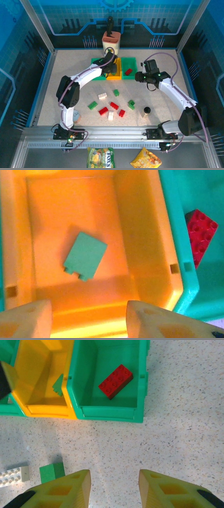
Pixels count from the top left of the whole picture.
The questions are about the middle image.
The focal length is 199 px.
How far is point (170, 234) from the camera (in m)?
0.148
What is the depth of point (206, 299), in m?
0.186
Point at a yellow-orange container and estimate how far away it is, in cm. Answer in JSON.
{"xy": [7, 223], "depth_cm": 13.2}
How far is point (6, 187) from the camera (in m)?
0.137
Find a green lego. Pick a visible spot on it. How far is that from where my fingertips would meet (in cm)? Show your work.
Where the fingertips would meet: pixel (88, 310), depth: about 9.3 cm
Green lego: pixel (85, 256), depth: about 19.5 cm
Forward = object depth - fingertip depth = 19.5 - 9.3 = 10.2 cm
Right of the fingertips: about -0.2 cm
Down from the fingertips: about -1.6 cm
Distance = sqrt(forward^2 + right^2 + down^2) = sqrt(10.2^2 + (-0.2)^2 + (-1.6)^2) = 10.3 cm
